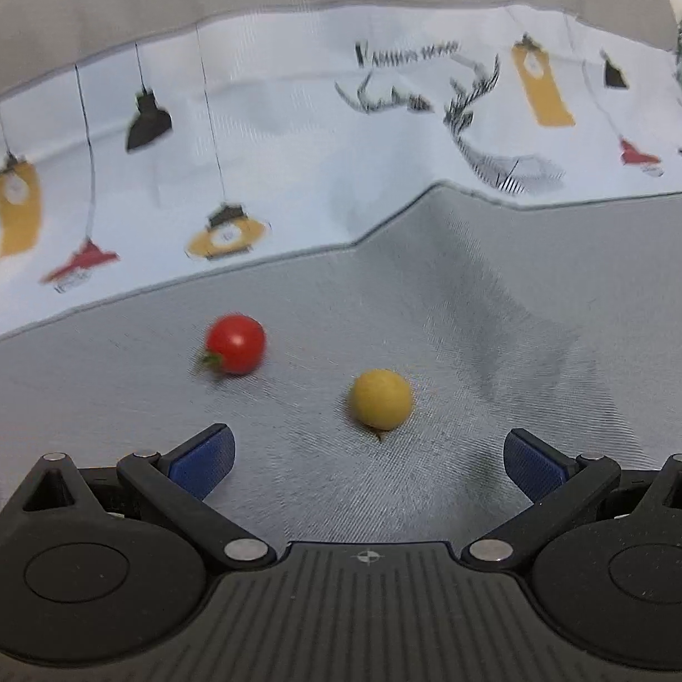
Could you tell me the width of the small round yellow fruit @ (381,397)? 1.1 in
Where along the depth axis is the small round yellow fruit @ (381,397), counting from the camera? 6.8 in
